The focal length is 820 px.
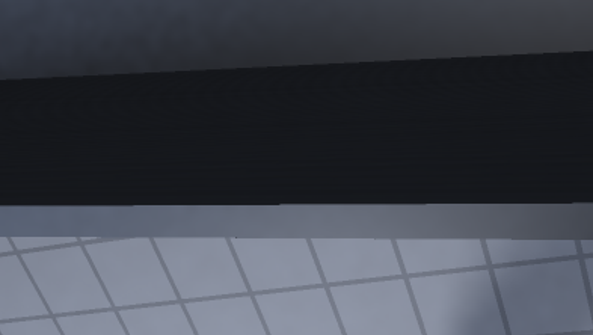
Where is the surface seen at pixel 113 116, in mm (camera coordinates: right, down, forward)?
(-19, -5, 92)

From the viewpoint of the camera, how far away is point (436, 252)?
10.6cm

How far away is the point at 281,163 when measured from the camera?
73 millimetres

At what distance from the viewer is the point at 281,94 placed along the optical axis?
0.089m

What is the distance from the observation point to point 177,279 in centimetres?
12.4

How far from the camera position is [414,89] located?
0.083m

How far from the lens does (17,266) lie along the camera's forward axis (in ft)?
0.439

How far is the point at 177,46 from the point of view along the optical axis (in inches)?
4.02

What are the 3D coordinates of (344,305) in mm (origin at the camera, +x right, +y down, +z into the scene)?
(7, 20, 116)

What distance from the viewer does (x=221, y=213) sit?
68mm

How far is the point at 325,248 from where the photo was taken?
4.42 inches
